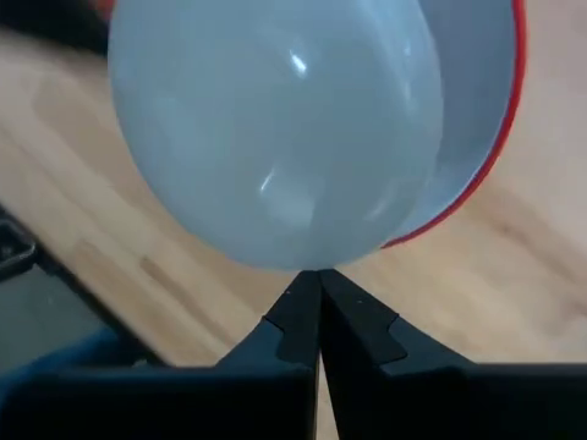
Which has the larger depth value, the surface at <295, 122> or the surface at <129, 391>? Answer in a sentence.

Depth comparison of the surface at <295, 122> and the surface at <129, 391>: the farther is the surface at <295, 122>.

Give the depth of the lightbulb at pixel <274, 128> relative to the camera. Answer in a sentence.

From the lens, the lightbulb at pixel <274, 128> is about 0.093 meters away.

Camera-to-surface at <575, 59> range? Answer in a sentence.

The picture puts the surface at <575, 59> at a depth of 0.204 meters.

